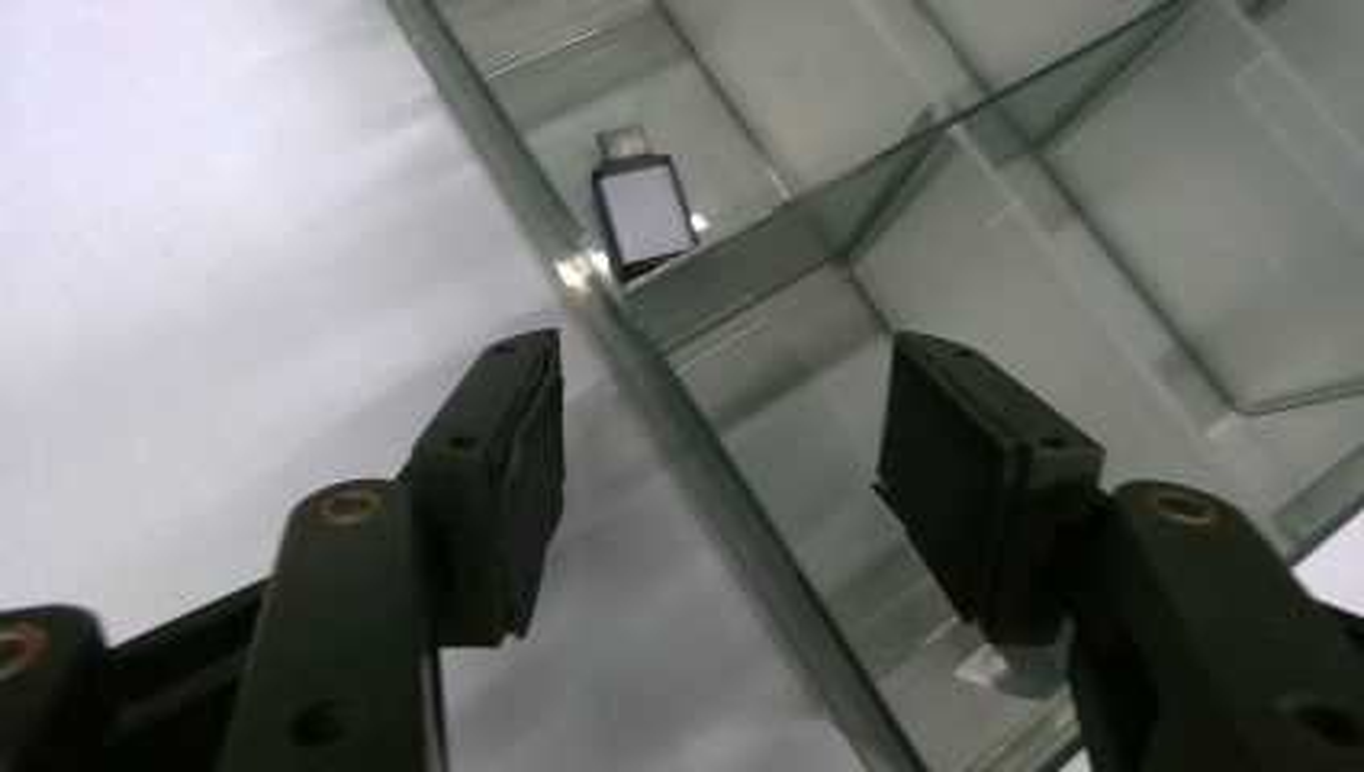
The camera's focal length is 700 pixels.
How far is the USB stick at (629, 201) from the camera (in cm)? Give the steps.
Physical span ≈ 1.4 cm
Endpoints: (599, 212), (679, 185)
Span in the image = √((679 - 599)² + (212 - 185)²) = 84 px
Depth = focal length × physical span / span in the image = 700 × 1.4 / 84 = 11.7 cm
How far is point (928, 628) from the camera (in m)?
0.111
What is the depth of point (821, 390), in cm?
11.9
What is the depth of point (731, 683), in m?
0.106
